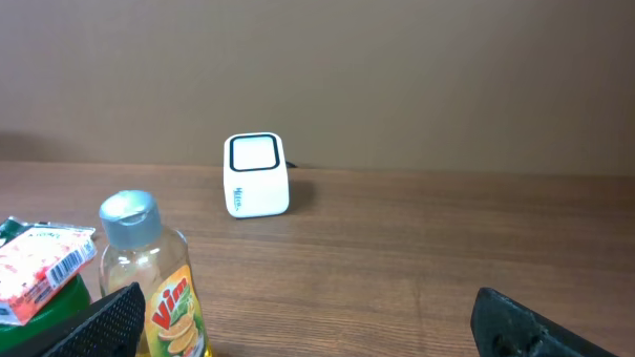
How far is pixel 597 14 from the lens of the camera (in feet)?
1.62

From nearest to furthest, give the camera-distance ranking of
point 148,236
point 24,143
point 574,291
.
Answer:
point 148,236, point 574,291, point 24,143

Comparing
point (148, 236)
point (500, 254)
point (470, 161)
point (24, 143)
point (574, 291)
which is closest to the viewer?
point (148, 236)

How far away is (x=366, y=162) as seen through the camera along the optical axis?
0.63m

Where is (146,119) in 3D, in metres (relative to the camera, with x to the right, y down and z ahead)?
(-0.325, -0.113, 0.635)

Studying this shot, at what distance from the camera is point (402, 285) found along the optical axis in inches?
14.37

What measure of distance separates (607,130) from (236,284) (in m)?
0.63

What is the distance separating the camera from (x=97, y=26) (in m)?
0.57

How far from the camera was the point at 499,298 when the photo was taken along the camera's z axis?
8.5cm

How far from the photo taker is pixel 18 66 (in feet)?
2.01

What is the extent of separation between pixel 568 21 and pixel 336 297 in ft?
1.69

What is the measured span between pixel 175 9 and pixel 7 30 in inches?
12.65

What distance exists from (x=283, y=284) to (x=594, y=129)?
567 mm

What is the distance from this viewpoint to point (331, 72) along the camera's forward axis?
567mm

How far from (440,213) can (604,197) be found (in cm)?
26.9

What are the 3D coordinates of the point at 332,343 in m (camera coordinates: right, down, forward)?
(0.013, 0.146, 0.299)

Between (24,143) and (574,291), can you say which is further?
(24,143)

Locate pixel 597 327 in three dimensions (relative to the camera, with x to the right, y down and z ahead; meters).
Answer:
(0.257, 0.136, 0.317)

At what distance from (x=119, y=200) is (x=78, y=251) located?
98 millimetres

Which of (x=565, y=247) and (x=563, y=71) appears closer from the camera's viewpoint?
(x=565, y=247)

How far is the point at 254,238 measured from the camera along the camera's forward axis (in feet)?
1.46

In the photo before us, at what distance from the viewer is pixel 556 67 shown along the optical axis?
53.0 cm

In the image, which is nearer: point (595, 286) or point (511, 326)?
point (511, 326)
